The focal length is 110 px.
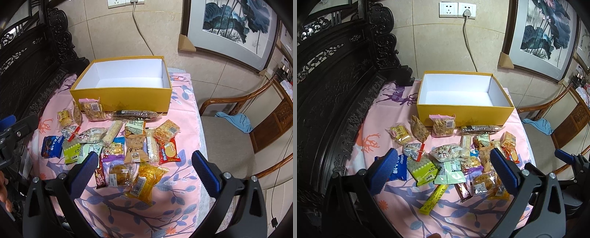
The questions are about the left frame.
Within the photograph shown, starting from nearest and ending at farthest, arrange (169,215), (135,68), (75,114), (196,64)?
(169,215)
(75,114)
(135,68)
(196,64)

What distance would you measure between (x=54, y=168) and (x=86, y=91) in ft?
0.948

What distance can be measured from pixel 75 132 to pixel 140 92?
10.17 inches

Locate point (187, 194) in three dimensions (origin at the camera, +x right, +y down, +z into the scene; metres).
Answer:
(0.111, 0.199, 0.237)

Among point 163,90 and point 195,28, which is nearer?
point 163,90

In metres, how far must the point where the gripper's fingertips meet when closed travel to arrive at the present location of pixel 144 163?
0.159

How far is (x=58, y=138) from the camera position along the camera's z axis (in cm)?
31.3

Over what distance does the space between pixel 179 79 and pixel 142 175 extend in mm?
469

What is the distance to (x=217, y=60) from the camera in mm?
492

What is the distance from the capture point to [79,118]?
343 millimetres

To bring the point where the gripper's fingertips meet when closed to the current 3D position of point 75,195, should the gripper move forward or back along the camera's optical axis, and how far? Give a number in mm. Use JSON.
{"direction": "back", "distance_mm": 73}

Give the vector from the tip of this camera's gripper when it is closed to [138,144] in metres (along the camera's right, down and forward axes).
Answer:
(-0.019, 0.029, 0.172)

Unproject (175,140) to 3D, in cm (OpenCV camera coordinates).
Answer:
(9.5, 6.3, 33.5)

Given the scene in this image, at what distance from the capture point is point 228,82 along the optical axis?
595 mm

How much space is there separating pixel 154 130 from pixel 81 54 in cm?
63.0

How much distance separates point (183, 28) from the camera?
1.187 ft

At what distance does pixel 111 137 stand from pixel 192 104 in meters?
0.324

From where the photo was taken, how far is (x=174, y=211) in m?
0.209

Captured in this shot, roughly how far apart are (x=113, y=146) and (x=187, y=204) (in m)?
0.264

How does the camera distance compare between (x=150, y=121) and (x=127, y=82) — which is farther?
(x=127, y=82)

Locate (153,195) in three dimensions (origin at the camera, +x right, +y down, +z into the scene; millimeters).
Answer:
(20, 194, 244)

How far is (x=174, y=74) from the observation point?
21.48 inches

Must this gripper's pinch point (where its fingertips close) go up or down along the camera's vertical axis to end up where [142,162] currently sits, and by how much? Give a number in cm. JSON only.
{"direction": "down", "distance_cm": 7.2}

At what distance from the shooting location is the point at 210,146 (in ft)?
1.878

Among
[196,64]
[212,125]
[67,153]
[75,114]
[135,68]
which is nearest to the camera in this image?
[67,153]

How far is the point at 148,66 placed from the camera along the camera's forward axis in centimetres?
46.3

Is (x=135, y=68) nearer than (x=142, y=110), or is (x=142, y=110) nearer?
(x=142, y=110)
